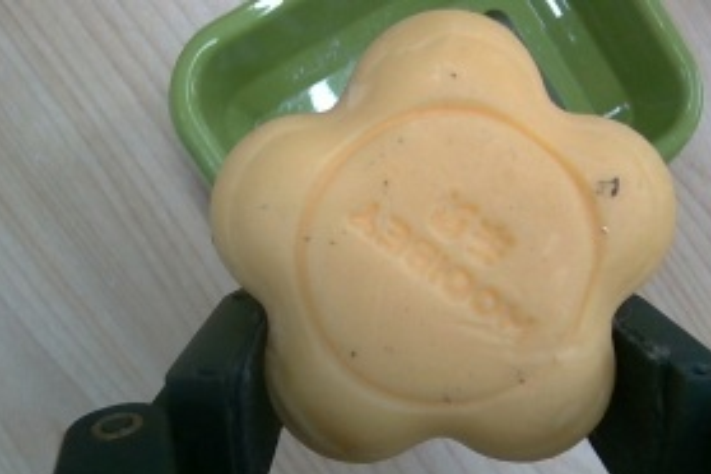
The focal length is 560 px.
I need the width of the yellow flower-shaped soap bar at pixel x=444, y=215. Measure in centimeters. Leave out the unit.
6.1
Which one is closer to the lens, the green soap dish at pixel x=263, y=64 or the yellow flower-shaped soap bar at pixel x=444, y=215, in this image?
yellow flower-shaped soap bar
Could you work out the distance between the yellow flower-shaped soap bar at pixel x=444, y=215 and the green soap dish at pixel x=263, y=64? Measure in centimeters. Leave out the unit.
10.0
